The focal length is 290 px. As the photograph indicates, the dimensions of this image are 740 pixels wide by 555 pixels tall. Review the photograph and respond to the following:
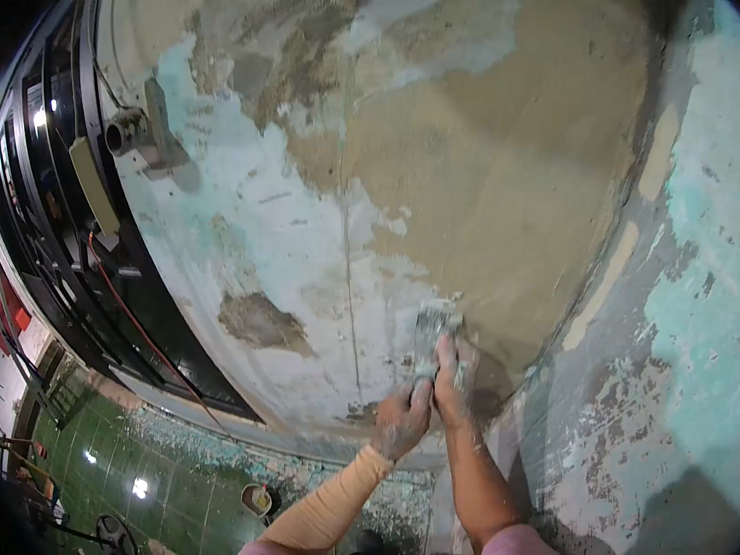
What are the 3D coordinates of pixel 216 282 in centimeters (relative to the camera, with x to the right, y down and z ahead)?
(-25.9, 0.8, 43.1)

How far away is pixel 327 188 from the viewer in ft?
0.966

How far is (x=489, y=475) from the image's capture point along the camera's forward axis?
315mm

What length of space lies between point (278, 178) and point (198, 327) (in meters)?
0.431

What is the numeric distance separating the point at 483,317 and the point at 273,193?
33.1 centimetres

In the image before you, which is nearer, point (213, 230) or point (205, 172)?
point (205, 172)

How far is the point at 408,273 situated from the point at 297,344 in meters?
0.269

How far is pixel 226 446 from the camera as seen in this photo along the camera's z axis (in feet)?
4.348

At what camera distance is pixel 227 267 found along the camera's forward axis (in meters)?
0.400

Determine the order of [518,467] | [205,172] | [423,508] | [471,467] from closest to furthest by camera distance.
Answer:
[205,172] < [471,467] < [518,467] < [423,508]

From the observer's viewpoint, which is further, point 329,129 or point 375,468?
point 375,468

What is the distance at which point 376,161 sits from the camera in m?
0.267

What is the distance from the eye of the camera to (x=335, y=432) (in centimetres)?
86.7

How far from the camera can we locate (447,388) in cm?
34.9

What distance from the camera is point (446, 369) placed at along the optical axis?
0.362 metres

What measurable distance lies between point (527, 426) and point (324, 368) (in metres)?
0.431

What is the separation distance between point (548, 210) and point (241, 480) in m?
1.781

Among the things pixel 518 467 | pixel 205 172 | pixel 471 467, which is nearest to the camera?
pixel 205 172

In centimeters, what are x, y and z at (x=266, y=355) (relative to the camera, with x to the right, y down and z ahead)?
(-22.1, 16.2, 56.0)

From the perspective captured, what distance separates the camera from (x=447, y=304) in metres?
0.385

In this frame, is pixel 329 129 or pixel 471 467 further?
pixel 471 467

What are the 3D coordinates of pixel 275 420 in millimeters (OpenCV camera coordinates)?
(-344, 503, 879)

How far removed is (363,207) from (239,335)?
0.388 metres
